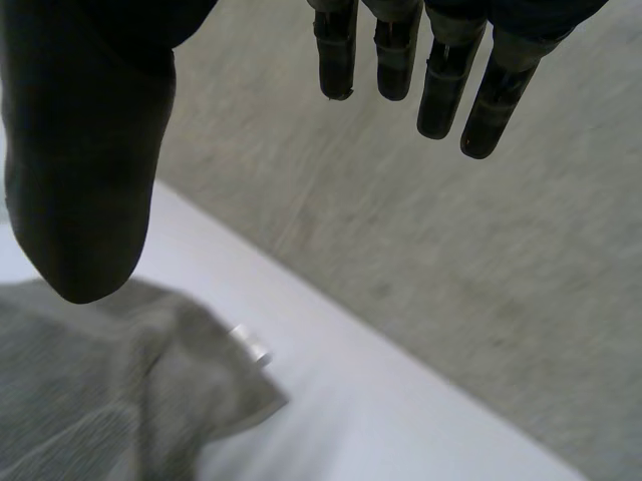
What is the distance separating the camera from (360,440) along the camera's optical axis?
0.44m

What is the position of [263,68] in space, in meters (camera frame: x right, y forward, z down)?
(-0.099, 0.720, -0.308)

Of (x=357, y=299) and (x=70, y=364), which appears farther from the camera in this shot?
(x=357, y=299)

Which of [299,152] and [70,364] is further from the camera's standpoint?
[299,152]

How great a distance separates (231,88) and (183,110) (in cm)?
12.0

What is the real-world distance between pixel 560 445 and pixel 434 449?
28.2 centimetres

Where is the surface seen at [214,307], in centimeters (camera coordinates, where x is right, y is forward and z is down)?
(-13.6, 51.9, 9.2)

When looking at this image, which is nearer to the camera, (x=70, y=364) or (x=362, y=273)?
(x=70, y=364)

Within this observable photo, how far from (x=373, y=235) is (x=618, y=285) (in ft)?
1.20

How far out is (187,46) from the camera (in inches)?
30.40

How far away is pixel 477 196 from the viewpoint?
0.62 metres

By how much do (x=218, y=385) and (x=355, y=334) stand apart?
0.32 metres

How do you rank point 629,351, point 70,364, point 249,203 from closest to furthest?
1. point 70,364
2. point 629,351
3. point 249,203

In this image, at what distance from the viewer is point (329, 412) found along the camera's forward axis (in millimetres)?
459

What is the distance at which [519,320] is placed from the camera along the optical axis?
0.62m

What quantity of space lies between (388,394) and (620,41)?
0.57 meters

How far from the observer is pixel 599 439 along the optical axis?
1.955ft

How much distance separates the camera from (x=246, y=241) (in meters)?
0.78

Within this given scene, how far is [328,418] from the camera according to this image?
45.0cm

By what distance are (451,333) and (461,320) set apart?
0.03m

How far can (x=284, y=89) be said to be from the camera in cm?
71.0

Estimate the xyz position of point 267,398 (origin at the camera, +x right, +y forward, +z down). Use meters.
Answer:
(-0.051, 0.403, 0.165)

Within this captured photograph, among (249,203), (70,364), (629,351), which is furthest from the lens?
(249,203)
